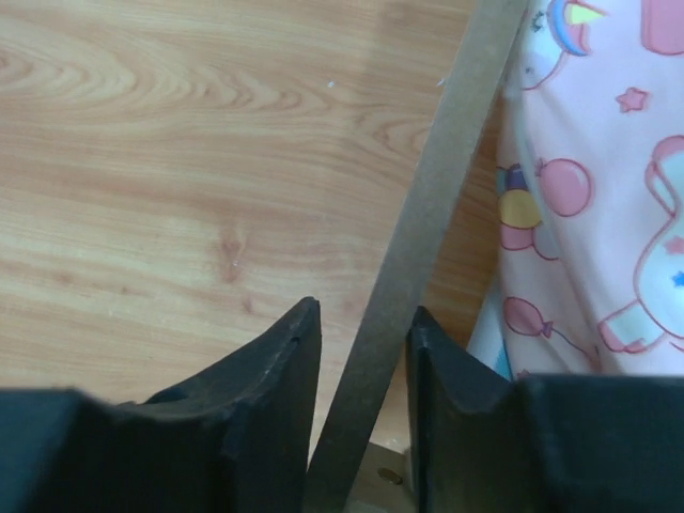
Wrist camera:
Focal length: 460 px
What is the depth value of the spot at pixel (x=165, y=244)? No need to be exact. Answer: 28 cm
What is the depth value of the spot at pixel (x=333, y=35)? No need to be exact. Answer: 27 cm
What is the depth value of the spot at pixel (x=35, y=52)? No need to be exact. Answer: 30 cm
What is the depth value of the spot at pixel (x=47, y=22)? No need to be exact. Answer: 29 cm
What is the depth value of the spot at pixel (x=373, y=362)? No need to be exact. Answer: 12 cm
